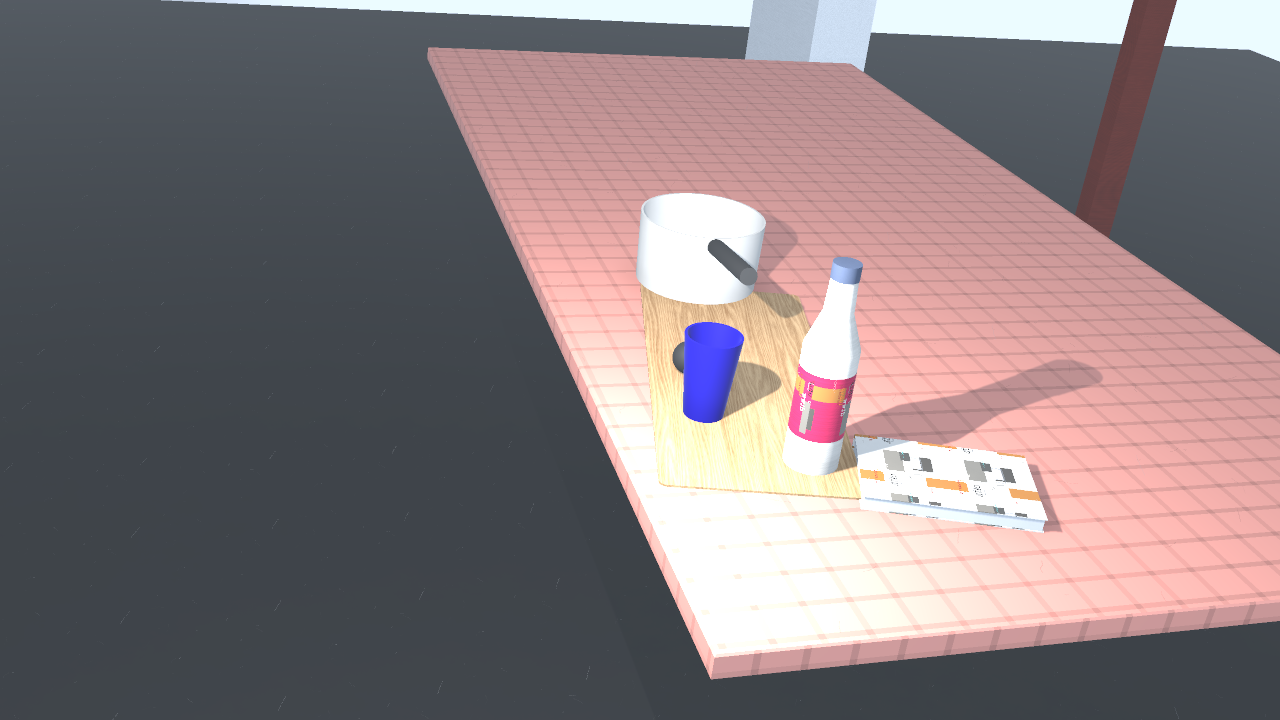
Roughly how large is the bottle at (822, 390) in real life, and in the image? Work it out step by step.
Physical size ≈ 23.6 cm
Endpoints: (806, 473), (849, 257)
Size in the image = √((849 − 806)² + (473 − 257)²) = 220 px
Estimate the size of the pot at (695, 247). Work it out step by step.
Physical size ≈ 16.1 cm
Endpoints: (639, 240), (759, 257)
Size in the image = √((759 − 639)² + (257 − 240)²) = 121 px
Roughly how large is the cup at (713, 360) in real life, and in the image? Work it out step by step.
Physical size ≈ 11.2 cm
Endpoints: (712, 422), (714, 322)
Size in the image = √((714 − 712)² + (422 − 322)²) = 100 px
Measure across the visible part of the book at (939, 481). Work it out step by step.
Physical size ≈ 18.8 cm
Endpoints: (858, 471), (1038, 494)
Size in the image = √((1038 − 858)² + (494 − 471)²) = 181 px
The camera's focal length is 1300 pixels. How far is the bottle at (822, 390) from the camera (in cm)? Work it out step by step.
Depth = focal length × physical size ÷ size in the image = 1300 × 23.6 ÷ 220 = 139.5 cm
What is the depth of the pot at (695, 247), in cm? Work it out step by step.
Depth = focal length × physical size ÷ size in the image = 1300 × 16.1 ÷ 121 = 173.0 cm
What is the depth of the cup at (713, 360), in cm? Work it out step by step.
Depth = focal length × physical size ÷ size in the image = 1300 × 11.2 ÷ 100 = 145.6 cm
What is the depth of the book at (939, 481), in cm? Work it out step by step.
Depth = focal length × physical size ÷ size in the image = 1300 × 18.8 ÷ 181 = 135.0 cm
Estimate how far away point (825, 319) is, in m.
1.31
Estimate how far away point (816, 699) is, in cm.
198.2
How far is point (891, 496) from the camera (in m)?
1.32
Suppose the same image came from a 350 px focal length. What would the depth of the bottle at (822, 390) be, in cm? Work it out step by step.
Depth = focal length × physical size ÷ size in the image = 350 × 23.6 ÷ 220 = 37.5 cm
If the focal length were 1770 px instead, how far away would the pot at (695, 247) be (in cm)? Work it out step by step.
Depth = focal length × physical size ÷ size in the image = 1770 × 16.1 ÷ 121 = 235.5 cm
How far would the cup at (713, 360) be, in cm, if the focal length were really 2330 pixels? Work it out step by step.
Depth = focal length × physical size ÷ size in the image = 2330 × 11.2 ÷ 100 = 261.0 cm
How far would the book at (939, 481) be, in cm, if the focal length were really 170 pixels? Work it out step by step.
Depth = focal length × physical size ÷ size in the image = 170 × 18.8 ÷ 181 = 17.7 cm
